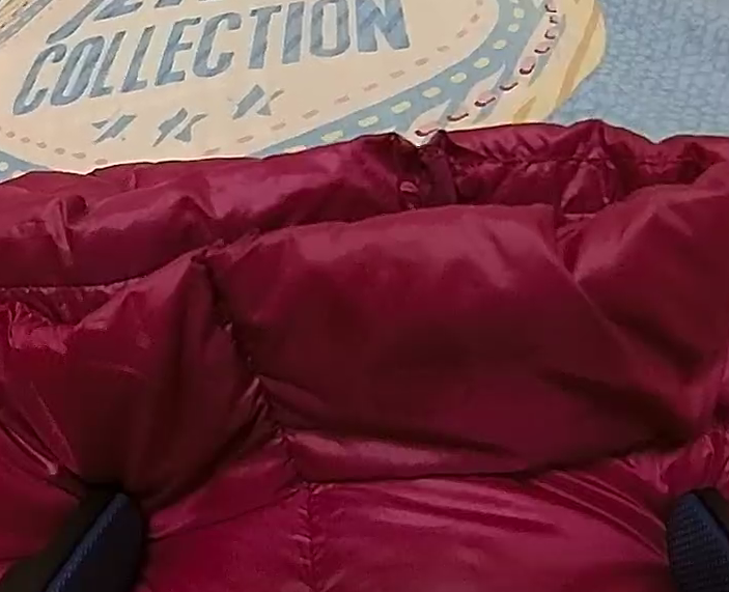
Operator: depth check: the surface at (x=661, y=487) beyond the surface at (x=690, y=62)?
Robot: no
Operator: does the camera sit more than 4 centimetres from the surface at (x=700, y=245)
Robot: yes
Operator: What depth would a depth sensor at the camera report for the surface at (x=256, y=530)? A rough figure will do. Don't use digits.
Robot: ten centimetres
